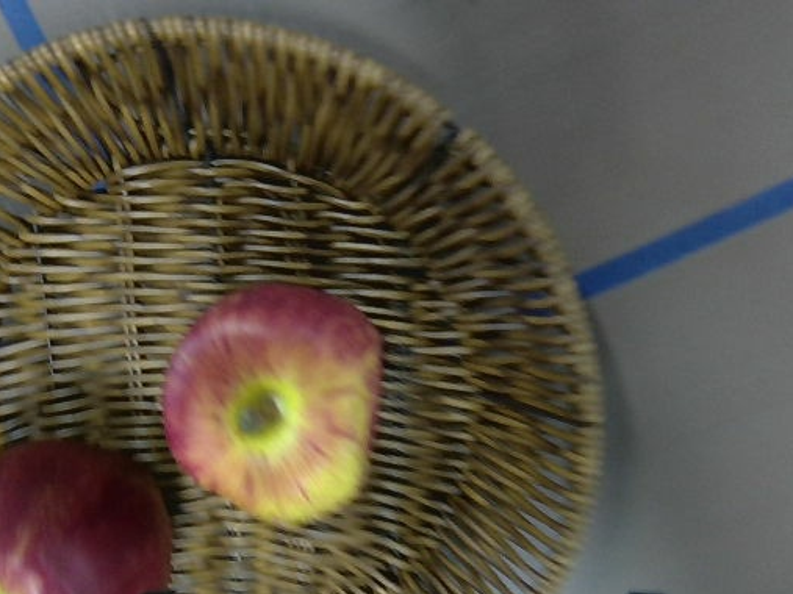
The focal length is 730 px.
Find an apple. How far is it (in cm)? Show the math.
Pixel: (271, 390)
Endpoints: (252, 513), (288, 284)
Apparent size = sqrt((288 - 252)^2 + (513 - 284)^2) = 232 px
Real size: about 7.4 cm
Depth = focal length * real size / apparent size = 730 * 7.4 / 232 = 23.3 cm
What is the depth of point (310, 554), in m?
0.305
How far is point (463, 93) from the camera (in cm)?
25.6
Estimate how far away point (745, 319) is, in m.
0.273
